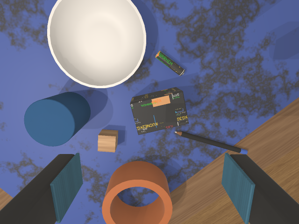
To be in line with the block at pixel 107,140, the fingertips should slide 61 mm left.
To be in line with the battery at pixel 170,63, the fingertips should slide 25 mm right.
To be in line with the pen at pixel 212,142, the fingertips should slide 92 mm right.
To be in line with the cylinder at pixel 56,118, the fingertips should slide 105 mm left.
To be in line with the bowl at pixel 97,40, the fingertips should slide 72 mm left.
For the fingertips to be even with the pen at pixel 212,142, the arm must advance 158 mm.
